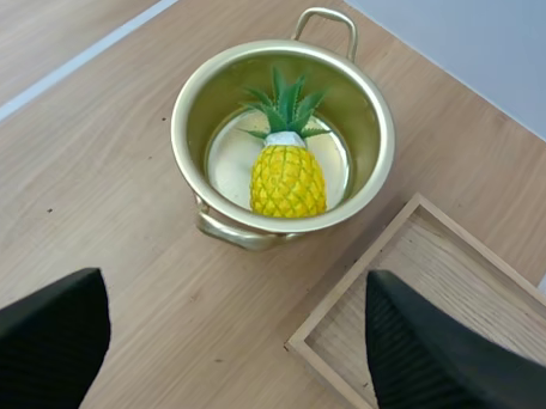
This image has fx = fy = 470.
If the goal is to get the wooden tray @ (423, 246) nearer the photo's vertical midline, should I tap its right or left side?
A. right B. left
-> A.
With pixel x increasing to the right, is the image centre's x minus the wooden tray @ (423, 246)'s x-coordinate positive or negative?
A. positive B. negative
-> B.
